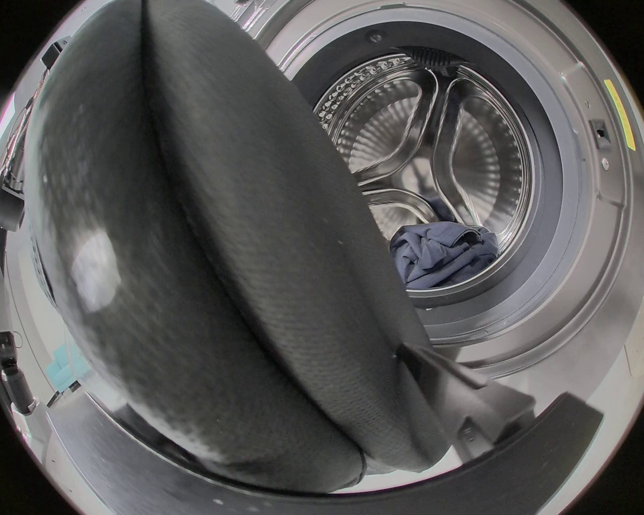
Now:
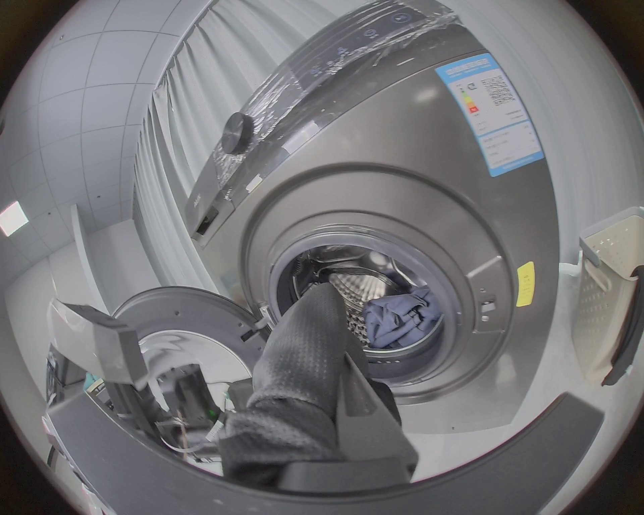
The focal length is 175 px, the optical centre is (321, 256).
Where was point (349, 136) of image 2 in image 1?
out of view
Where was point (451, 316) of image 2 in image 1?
[564, 138]
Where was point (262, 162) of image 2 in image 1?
out of view
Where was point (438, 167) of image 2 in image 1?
out of view
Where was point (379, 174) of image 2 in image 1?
out of view
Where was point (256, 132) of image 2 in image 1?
out of view
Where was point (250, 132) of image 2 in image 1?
out of view
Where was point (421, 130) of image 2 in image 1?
out of view
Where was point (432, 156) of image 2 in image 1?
out of view
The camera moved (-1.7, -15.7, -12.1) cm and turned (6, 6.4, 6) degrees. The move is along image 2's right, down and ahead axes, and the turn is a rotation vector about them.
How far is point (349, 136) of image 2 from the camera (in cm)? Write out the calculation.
In image 1: out of view, so can't triangulate
Depth ≈ 15.0 cm
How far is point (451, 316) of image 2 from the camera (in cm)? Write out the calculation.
In image 1: (564, 138)
Lens distortion: too large to triangulate
Depth ≈ 17.5 cm
